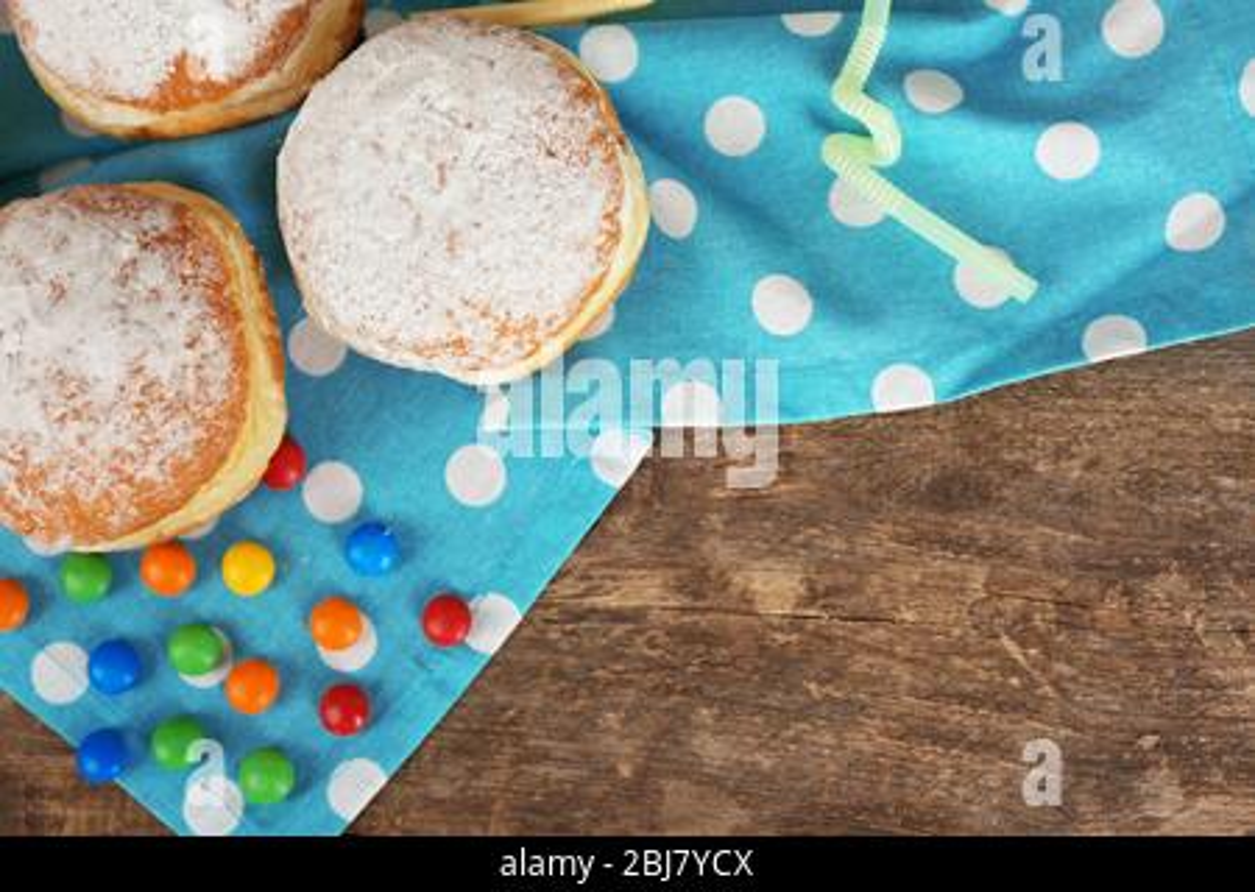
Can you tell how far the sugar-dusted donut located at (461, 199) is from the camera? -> Roughly 20.3 inches from the viewpoint.
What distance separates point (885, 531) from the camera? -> Looks like 22.5 inches.
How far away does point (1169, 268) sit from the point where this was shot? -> 22.4 inches.
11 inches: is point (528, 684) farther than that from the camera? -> Yep.
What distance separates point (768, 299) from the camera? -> That's 22.3 inches.
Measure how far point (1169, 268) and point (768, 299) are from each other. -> 4.1 inches or so.
